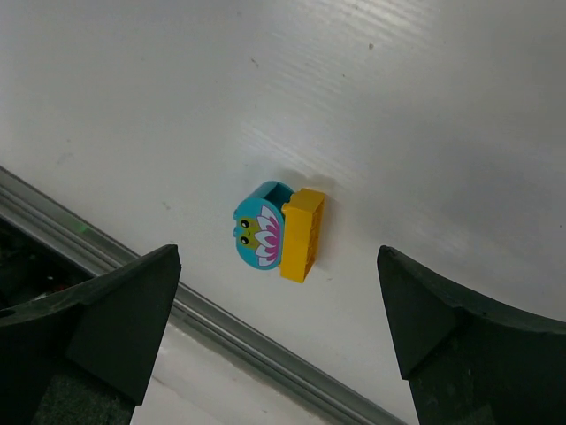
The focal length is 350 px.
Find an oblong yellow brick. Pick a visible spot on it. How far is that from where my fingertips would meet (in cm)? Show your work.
Where the fingertips would meet: pixel (277, 254), depth ≈ 14.9 cm
Oblong yellow brick: pixel (302, 235), depth ≈ 24.3 cm
Forward = object depth - fingertip depth = 24.3 - 14.9 = 9.4 cm
Right of the fingertips ≈ 1.4 cm
Down from the fingertips ≈ -0.2 cm
Total distance = √(forward² + right² + down²) = √(9.4² + 1.4² + (-0.2)²) = 9.5 cm
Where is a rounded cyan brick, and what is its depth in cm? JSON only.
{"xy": [257, 232], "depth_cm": 25.6}
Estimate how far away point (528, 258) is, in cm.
22.4
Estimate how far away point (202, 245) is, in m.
0.327
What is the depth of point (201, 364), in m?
0.410
